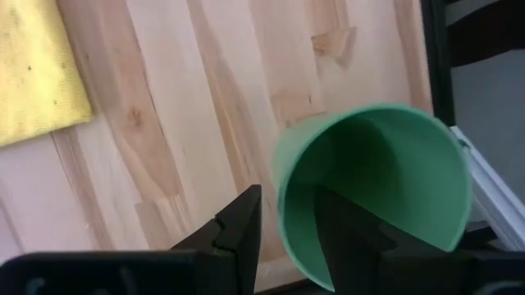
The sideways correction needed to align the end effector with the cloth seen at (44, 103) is 17 cm to the left.
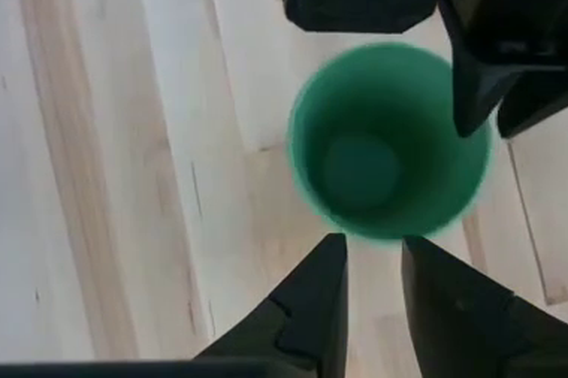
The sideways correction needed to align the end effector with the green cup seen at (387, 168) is 2 cm to the right.
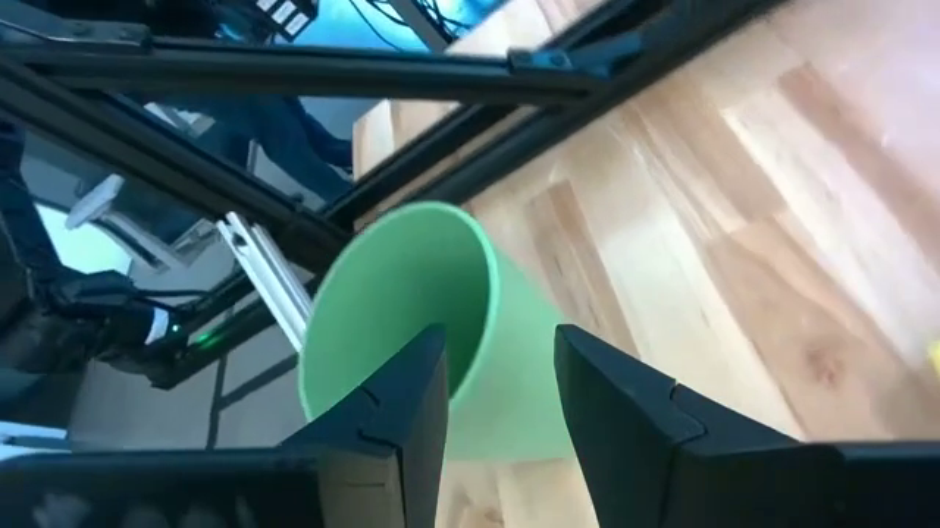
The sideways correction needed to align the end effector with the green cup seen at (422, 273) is 3 cm to the left.
